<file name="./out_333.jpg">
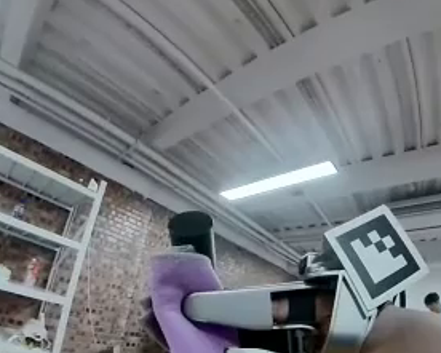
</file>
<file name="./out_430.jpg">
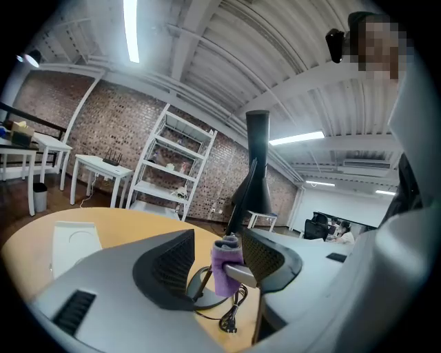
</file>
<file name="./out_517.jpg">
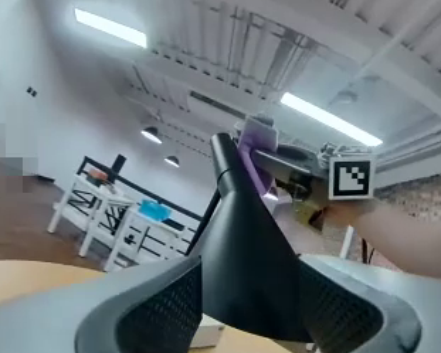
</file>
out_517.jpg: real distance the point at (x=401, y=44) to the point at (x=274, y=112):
6.6 ft
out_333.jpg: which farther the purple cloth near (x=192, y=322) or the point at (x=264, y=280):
the point at (x=264, y=280)
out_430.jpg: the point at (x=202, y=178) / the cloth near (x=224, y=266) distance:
7.5 ft
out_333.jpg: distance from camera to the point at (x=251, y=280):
13.8 ft
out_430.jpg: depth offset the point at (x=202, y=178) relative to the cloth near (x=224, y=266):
7.4 ft
